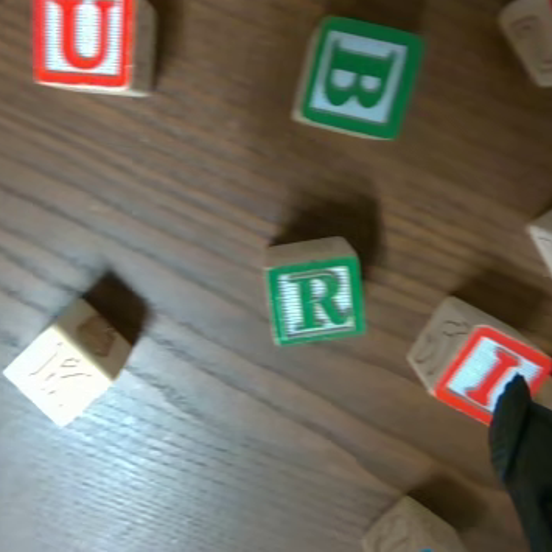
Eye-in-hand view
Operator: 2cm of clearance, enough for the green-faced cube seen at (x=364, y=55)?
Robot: no
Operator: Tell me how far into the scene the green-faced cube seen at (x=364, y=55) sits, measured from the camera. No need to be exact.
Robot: 14cm
